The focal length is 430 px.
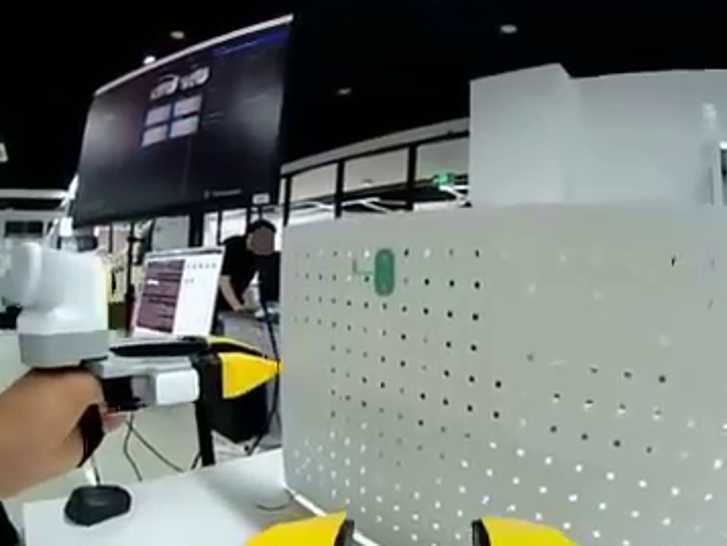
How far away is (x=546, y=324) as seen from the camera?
292mm

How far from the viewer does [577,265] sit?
0.907 ft

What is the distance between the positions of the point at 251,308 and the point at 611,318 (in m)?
3.065

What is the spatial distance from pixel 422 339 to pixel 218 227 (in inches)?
205.40

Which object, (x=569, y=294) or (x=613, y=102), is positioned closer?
(x=569, y=294)

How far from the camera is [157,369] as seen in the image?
0.801 feet

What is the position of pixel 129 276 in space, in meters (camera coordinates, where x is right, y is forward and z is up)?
(-2.452, 4.039, 0.023)

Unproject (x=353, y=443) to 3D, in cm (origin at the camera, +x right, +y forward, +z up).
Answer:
(-1.3, 44.4, -18.4)

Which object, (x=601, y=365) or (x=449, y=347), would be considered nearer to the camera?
(x=601, y=365)

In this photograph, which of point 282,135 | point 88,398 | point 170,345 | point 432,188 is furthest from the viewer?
point 432,188

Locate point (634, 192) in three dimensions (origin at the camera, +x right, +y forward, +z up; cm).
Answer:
(169.5, 232.1, 55.6)

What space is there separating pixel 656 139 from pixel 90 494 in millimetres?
3068

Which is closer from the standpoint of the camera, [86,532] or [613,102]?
[86,532]

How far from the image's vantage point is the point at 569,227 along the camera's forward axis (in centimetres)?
28.2

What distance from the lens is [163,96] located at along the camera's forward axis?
2.496ft

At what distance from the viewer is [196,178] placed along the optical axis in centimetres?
71.2

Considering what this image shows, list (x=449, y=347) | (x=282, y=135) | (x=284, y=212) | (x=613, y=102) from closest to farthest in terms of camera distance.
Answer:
(x=449, y=347) < (x=282, y=135) < (x=613, y=102) < (x=284, y=212)

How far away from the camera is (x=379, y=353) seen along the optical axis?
0.417 m

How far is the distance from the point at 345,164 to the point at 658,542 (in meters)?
5.015

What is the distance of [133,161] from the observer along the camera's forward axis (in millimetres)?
782

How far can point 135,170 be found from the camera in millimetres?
778

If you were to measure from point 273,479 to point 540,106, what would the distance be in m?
2.936

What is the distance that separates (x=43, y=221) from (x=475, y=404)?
616.8 centimetres
